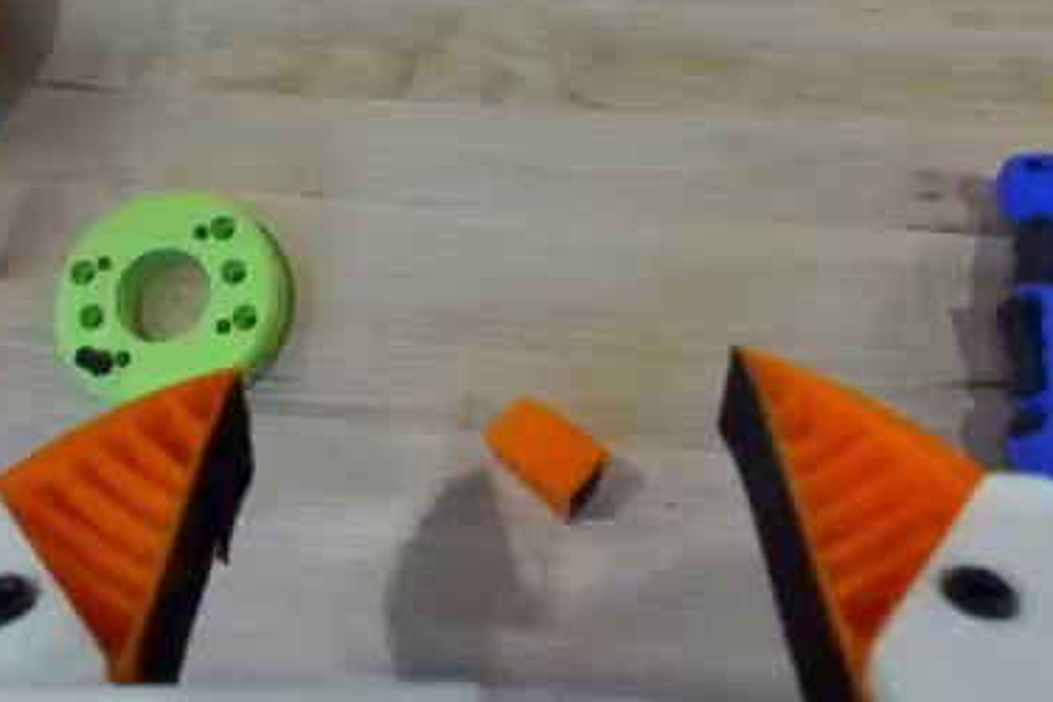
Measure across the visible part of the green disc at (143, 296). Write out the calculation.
Actual span: about 9.3 cm
Opposite edges: (54, 313), (286, 270)
Apparent span = sqrt((286 - 54)^2 + (313 - 270)^2) = 236 px
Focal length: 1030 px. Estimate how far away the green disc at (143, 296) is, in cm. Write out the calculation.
Distance from the camera = focal length * actual span / apparent span = 1030 * 9.3 / 236 = 40.6 cm
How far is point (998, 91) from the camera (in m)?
0.41
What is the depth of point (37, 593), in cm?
12.1
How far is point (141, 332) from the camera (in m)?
0.41
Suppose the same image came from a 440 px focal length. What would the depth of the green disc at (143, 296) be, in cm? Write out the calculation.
Distance from the camera = focal length * actual span / apparent span = 440 * 9.3 / 236 = 17.3 cm
